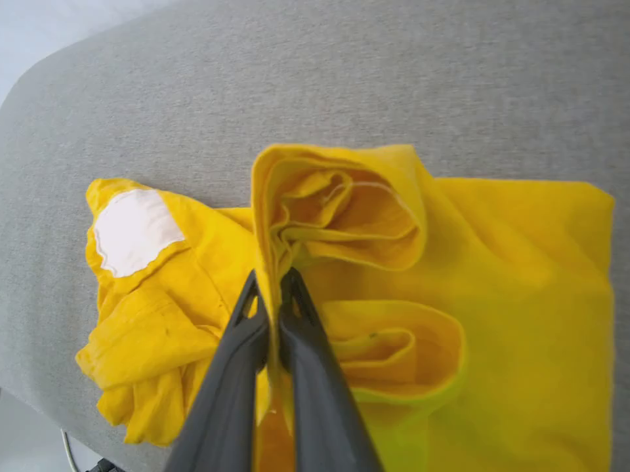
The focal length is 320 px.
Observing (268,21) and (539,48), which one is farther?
(268,21)

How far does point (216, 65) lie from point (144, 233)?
0.169 metres

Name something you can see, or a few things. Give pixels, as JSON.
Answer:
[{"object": "garment", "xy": [520, 295]}]

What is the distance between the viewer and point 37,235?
291mm

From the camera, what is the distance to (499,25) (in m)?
0.201

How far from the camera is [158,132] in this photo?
270 millimetres

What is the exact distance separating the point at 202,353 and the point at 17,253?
0.285 metres

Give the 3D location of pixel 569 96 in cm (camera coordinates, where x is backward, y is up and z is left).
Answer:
(-17.5, 7.1, -12.9)

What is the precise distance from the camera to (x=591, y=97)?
0.563ft

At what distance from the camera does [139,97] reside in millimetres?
299

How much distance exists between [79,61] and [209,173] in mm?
360

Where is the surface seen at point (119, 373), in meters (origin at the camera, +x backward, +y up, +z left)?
(-0.183, -0.084, 0.119)

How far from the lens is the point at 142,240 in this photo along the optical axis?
0.645ft

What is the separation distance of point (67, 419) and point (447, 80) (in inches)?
14.54

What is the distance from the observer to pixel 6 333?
0.934 feet

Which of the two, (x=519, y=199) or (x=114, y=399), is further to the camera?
(x=114, y=399)

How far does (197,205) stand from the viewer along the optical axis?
202 mm

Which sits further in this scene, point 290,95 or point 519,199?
point 290,95
